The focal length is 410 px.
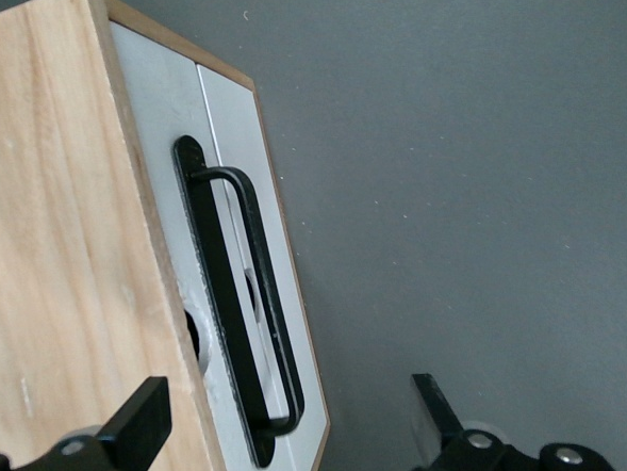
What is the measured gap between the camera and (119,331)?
0.20 metres

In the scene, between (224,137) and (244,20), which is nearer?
(224,137)

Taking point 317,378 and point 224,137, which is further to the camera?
point 317,378

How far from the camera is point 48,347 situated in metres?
0.21

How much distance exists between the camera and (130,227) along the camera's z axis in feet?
0.63

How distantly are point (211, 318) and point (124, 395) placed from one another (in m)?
0.06

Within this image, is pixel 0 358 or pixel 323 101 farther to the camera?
pixel 323 101

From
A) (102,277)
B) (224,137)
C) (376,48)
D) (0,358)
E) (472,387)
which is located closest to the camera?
(102,277)

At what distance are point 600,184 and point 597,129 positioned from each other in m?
0.04

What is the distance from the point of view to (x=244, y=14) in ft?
1.23

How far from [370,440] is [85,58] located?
0.40 meters

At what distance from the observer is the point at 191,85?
0.849 ft

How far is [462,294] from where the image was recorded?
37.1cm

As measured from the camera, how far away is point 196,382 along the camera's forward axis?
20.2 centimetres

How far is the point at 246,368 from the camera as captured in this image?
0.818 ft

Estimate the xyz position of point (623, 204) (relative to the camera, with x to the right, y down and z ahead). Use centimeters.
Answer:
(25.4, -2.6, 33.3)

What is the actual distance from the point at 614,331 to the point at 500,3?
11.46 inches

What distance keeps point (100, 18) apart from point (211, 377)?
17.9cm

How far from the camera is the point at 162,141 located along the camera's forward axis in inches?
8.55

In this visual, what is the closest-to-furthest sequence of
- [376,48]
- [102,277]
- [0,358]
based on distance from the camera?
[102,277] < [0,358] < [376,48]

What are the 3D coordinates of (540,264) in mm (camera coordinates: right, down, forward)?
(197, 26, 354)

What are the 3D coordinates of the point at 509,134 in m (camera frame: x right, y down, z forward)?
(0.164, -0.084, 0.344)

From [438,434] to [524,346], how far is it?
0.982 feet
